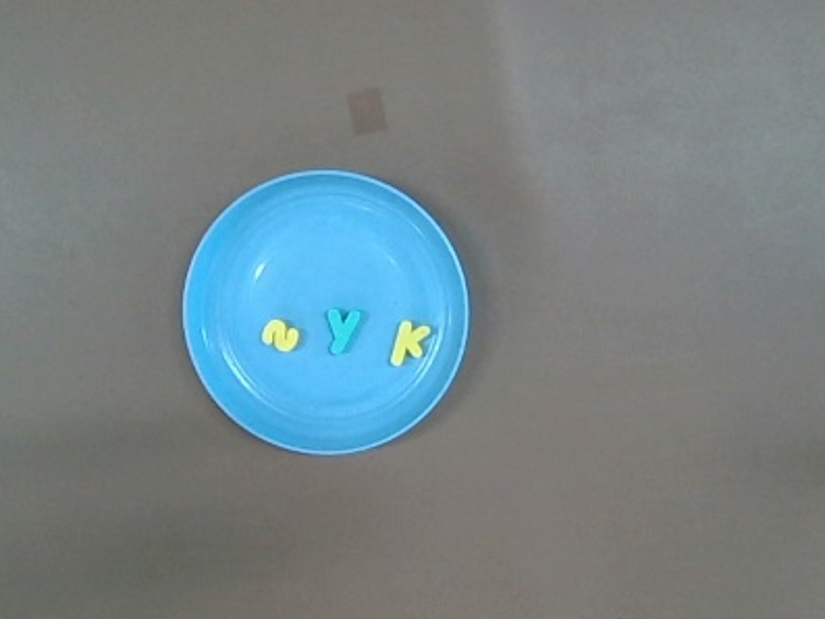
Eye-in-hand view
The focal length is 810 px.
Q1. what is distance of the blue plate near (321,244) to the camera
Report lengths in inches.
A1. 23 in.

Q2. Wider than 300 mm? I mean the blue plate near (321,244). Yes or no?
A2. No.

